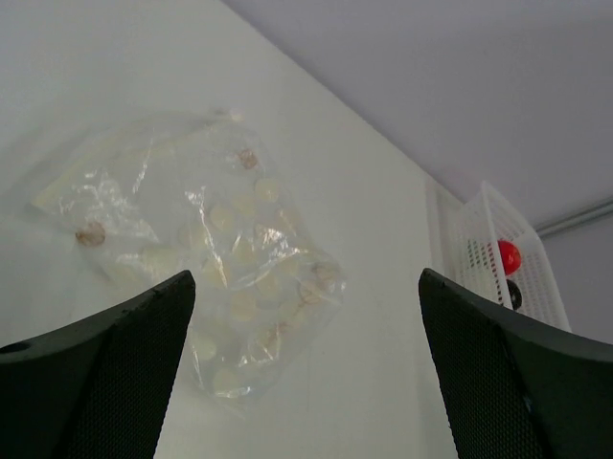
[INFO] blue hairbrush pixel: Not in view.
[INFO] depth to the surface at (279, 367): 0.36 m.
[INFO] estimated depth of the white basket: 0.67 m.
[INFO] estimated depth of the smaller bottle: No smaller bottle in this image.
[INFO] the surface at (543, 51) to the surface at (119, 123) straight line: 0.61 m.
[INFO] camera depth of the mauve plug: Can't see any mauve plug.
